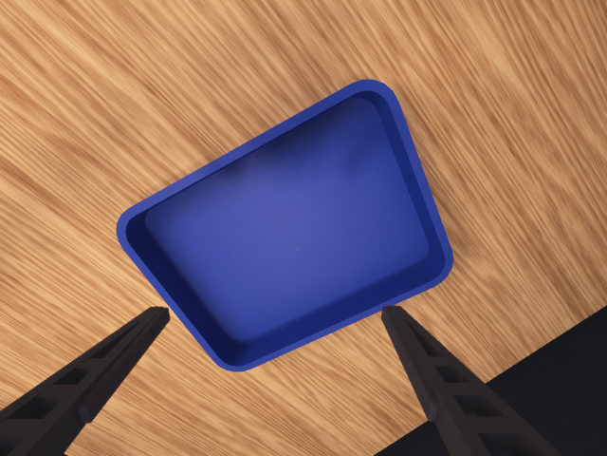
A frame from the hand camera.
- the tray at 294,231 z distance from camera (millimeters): 225
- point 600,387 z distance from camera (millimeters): 387
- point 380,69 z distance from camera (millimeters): 192
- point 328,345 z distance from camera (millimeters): 267
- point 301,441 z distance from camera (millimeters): 309
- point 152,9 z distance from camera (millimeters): 176
